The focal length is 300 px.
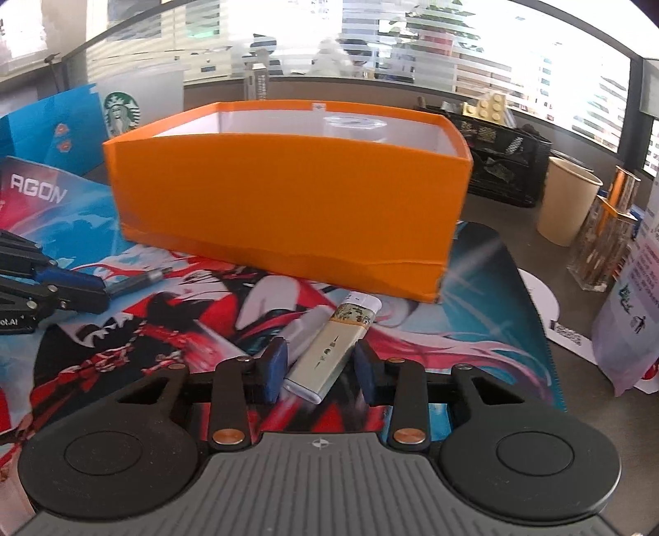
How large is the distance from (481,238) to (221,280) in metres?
0.25

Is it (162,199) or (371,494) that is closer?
(371,494)

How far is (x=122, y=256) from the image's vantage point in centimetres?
24.8

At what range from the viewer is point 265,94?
448mm

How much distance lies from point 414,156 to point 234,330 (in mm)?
147

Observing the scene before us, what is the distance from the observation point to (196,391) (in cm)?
8.3

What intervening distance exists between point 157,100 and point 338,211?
13.65 inches

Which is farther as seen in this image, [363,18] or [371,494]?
[363,18]

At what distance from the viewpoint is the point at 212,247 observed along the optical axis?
0.23 meters

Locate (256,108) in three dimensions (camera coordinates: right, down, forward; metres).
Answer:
(-0.076, -0.207, 0.342)

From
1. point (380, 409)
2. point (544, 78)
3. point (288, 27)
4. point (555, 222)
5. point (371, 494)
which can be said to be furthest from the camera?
point (288, 27)

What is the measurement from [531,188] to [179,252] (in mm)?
452

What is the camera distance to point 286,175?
17.7 centimetres

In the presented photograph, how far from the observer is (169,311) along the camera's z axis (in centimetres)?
19.7

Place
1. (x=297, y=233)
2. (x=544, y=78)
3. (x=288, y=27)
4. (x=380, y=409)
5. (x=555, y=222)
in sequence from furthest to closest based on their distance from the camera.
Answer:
(x=288, y=27) → (x=544, y=78) → (x=555, y=222) → (x=297, y=233) → (x=380, y=409)

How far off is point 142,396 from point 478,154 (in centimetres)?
44.9

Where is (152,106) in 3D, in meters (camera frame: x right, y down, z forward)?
(-0.228, -0.233, 0.336)

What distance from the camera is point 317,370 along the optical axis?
0.501 feet

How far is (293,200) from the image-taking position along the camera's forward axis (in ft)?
0.61

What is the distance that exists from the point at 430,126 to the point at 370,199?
0.20 metres

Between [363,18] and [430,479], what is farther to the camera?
[363,18]

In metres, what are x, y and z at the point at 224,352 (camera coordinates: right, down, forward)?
(-0.055, 0.046, 0.172)

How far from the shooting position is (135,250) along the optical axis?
0.26 meters
